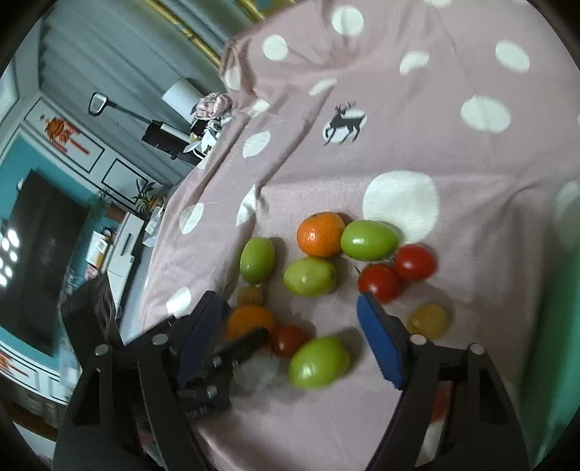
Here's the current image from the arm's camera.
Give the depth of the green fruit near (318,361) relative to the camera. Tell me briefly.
It's roughly 133 mm from the lens.

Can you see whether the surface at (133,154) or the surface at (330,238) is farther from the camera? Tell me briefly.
It's the surface at (133,154).

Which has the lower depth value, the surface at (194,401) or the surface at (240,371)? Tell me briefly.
The surface at (194,401).

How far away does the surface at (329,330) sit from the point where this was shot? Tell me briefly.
Looks like 171 mm.

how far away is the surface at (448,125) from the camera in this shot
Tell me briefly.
Approximately 181 mm.

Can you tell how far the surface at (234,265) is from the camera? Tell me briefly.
About 245 mm.

